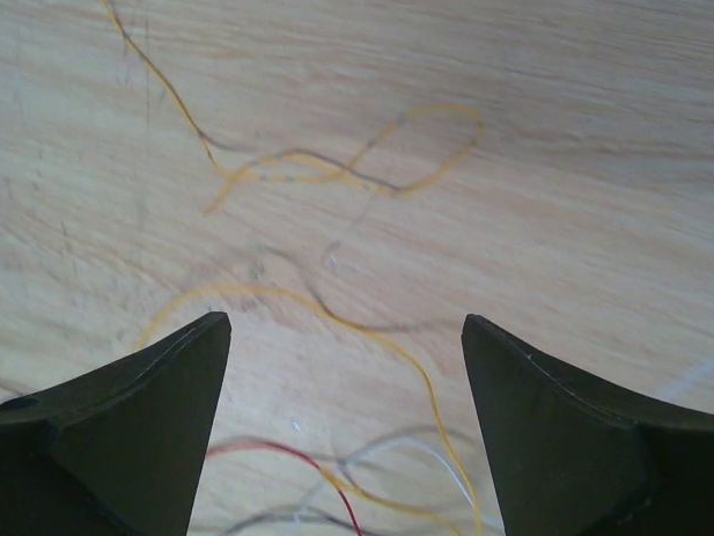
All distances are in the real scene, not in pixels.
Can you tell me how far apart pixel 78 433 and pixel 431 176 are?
185mm

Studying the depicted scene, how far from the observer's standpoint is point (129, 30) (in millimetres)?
228

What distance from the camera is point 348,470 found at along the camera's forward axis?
262 mm

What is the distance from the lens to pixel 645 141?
202 millimetres

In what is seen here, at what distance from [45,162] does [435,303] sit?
22.8cm

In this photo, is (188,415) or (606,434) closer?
(606,434)

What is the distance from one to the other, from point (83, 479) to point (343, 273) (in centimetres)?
17.5

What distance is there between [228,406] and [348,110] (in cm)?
17.9

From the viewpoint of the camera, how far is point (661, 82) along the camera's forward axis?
0.645ft

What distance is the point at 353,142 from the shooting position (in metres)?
0.223

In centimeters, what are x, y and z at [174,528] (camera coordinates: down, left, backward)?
(6.1, 4.3, -10.5)

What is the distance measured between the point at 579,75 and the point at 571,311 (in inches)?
4.34

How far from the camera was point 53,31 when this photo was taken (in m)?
0.235

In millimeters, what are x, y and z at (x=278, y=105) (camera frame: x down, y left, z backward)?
(-80, 39, -225)

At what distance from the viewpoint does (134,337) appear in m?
0.266

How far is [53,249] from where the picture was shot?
0.262m

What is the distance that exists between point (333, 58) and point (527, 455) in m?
0.190

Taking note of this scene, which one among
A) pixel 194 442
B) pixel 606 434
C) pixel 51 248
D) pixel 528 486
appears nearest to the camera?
pixel 606 434

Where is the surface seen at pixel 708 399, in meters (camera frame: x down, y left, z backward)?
(0.066, -0.175, -0.222)

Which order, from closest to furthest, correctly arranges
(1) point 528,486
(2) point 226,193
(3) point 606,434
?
(3) point 606,434, (1) point 528,486, (2) point 226,193

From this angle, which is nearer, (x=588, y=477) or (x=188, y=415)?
(x=588, y=477)

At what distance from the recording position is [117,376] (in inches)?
3.51

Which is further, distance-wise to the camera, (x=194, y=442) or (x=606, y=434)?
(x=194, y=442)
